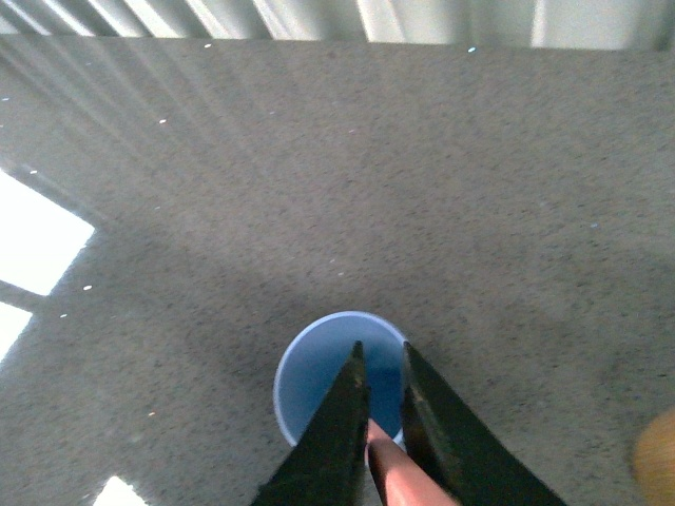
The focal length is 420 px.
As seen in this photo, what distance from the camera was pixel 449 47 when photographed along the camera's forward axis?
1.503 ft

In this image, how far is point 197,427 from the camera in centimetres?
34.6

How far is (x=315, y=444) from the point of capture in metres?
0.07

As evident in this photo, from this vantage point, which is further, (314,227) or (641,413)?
(314,227)

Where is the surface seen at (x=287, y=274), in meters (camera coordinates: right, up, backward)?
(-0.047, -0.015, -0.393)

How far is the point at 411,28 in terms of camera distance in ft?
1.54

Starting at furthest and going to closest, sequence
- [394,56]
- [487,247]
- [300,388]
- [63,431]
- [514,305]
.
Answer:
[394,56] → [63,431] → [487,247] → [514,305] → [300,388]

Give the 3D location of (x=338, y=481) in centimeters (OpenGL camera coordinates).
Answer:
(0.0, -3.2, -6.1)

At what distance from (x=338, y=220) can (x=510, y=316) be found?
17.8 cm

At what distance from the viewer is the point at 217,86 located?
1.922ft

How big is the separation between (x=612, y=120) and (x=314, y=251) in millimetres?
277

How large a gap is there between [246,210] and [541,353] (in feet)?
1.03

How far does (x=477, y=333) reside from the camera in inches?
12.05

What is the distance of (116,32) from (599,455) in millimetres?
886

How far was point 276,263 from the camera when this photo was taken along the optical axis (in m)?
0.40

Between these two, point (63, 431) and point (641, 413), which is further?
point (63, 431)

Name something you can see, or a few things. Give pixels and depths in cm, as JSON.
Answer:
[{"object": "chopstick", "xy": [399, 478], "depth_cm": 7.0}, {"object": "blue cup", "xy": [306, 371], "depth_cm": 25.0}]

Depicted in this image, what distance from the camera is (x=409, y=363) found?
0.290 ft
